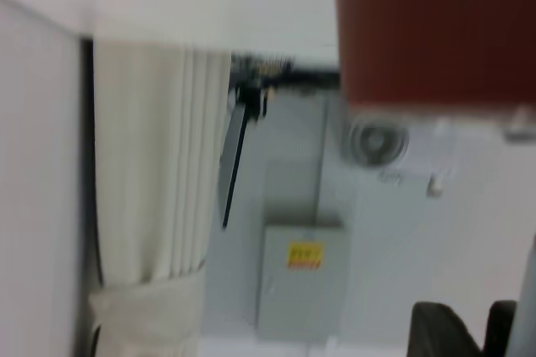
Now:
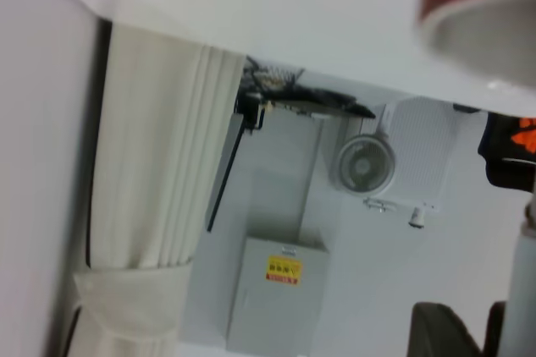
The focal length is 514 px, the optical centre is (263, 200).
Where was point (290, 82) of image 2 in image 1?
[286, 65]
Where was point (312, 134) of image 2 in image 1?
[318, 115]
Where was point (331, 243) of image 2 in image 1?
[350, 221]
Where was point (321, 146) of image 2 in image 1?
[328, 125]
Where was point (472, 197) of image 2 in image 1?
[488, 158]
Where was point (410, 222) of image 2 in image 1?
[427, 190]
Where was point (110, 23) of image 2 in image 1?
[91, 41]
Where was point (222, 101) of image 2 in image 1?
[213, 104]
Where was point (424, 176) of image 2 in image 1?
[437, 143]
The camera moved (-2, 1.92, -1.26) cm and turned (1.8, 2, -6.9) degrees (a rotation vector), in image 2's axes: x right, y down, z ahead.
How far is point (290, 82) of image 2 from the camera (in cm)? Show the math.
In image 1: (286, 65)
Lens distortion: small
With the camera's turn undone = (286, 65) rotated by (-1.8, -2, 6.9) degrees = (283, 85)
Parallax in x = 283 - 290 = -7 px, too small to triangulate
Estimated depth ≈ 149.2 cm
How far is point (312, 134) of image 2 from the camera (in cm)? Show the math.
In image 1: (318, 115)
Lens distortion: small
With the camera's turn undone = (318, 115) rotated by (-1.8, -2, 6.9) degrees = (309, 138)
Parallax in y = 138 - 134 = 4 px, too small to triangulate
Estimated depth ≈ 314.8 cm
